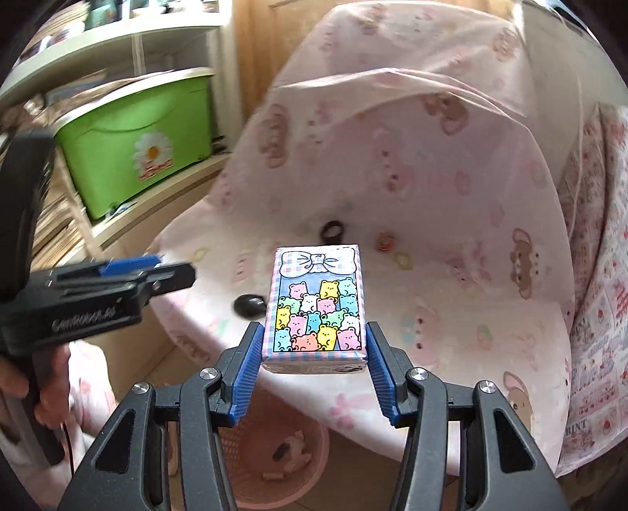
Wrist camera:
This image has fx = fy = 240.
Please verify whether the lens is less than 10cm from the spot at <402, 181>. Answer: no
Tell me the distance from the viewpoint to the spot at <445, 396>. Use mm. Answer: The spot at <445, 396> sits about 61mm away.
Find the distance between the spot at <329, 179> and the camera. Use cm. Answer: Roughly 30.0cm from the viewpoint.
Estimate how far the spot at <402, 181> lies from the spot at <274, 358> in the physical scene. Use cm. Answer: roughly 23.0cm
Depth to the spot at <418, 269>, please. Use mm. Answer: That's 267mm.
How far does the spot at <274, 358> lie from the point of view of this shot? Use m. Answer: Maybe 0.107m.
